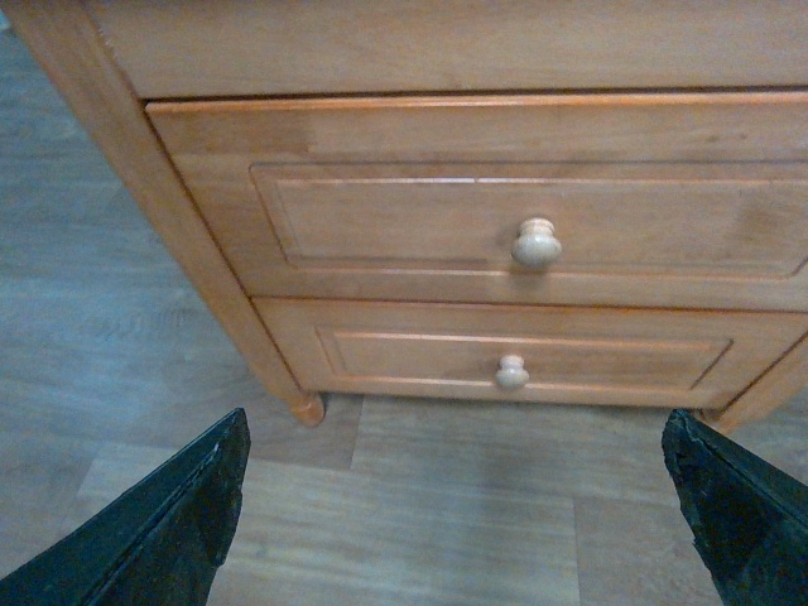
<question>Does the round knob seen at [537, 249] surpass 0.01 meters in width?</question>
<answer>yep</answer>
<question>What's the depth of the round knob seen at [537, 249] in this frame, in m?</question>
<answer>roughly 0.251 meters</answer>
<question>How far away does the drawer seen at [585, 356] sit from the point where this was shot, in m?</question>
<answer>roughly 0.369 meters</answer>
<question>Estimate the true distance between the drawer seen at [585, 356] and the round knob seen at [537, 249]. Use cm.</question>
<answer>roughly 15.0 centimeters</answer>
